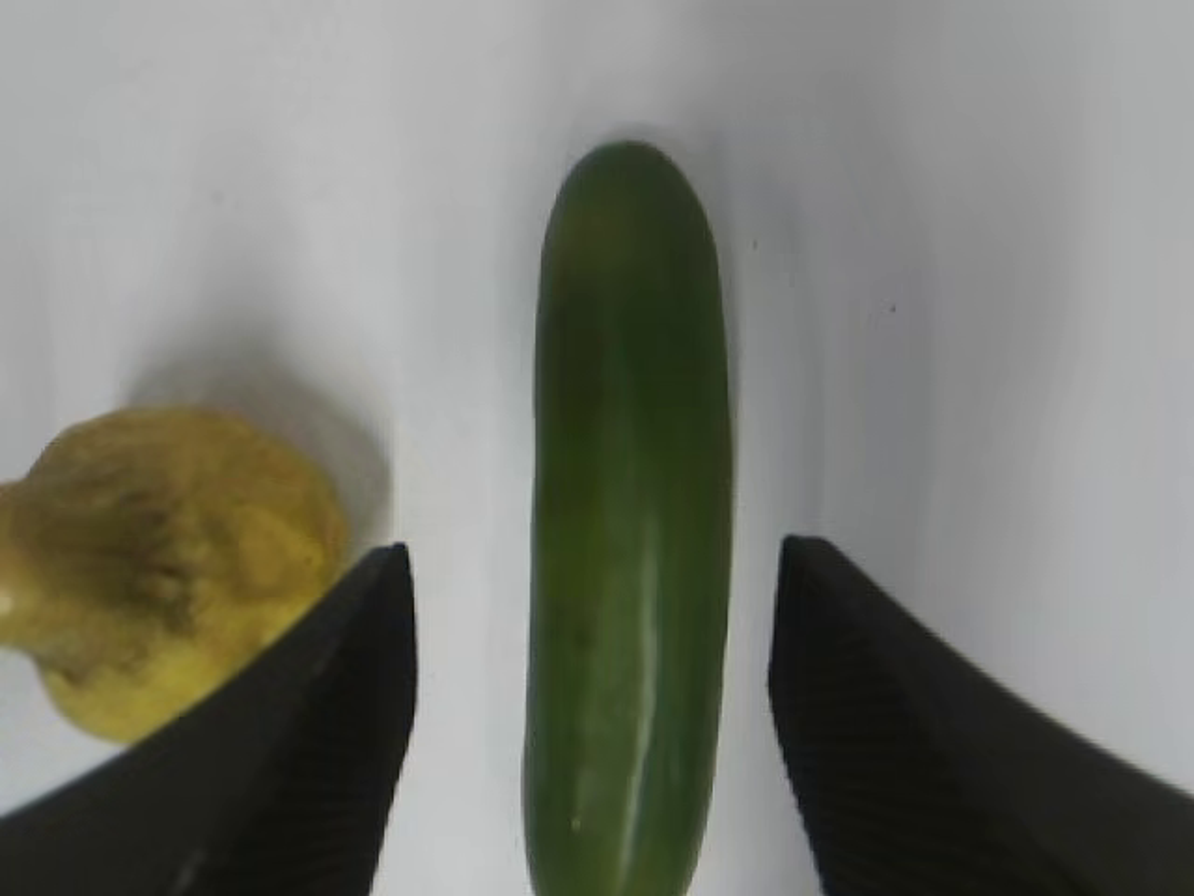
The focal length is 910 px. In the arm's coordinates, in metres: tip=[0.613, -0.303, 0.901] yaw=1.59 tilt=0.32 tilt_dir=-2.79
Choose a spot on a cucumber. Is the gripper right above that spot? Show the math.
Cucumber: pixel (631, 467)
Where the gripper would land: (619, 504)
Gap right in the image ~ 0.002 m
Gap up in the image ~ 0.007 m
Image right, in the arm's axes = (cos(yaw), sin(yaw)) = (cos(1.59), sin(1.59)) = (-0.019, 1.000)
Image up, in the arm's axes = (-sin(yaw), cos(yaw)) = (-1.000, -0.019)
Move = gap right * image right + gap up * image up = 0.002 * (-0.019, 1.000) + 0.007 * (-1.000, -0.019) = (-0.007, 0.002) m
Goal = tip + move = (0.613, -0.303) + (-0.007, 0.002) = (0.606, -0.301) m
Distance to move = sqrt((-0.007)**2 + 0.002**2) = 0.007 m
Lined up (within 0.02 m)? 0.007 < 0.02, so yes
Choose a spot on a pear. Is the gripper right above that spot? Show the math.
Pear: pixel (180, 553)
Where the gripper would land: (619, 504)
Gap right in the image ~ -0.082 m
Gap up in the image ~ -0.007 m
Image right, in the arm's axes = (cos(yaw), sin(yaw)) = (cos(1.59), sin(1.59)) = (-0.019, 1.000)
Image up, in the arm's axes = (-sin(yaw), cos(yaw)) = (-1.000, -0.019)
Move = gap right * image right + gap up * image up = -0.082 * (-0.019, 1.000) + (-0.007) * (-1.000, -0.019) = (0.009, -0.082) m
Goal = tip + move = (0.613, -0.303) + (0.009, -0.082) = (0.622, -0.385) m
Distance to move = sqrt(0.009**2 + (-0.082)**2) = 0.082 m
Lined up (within 0.02 m)? 0.082 >= 0.02, so no
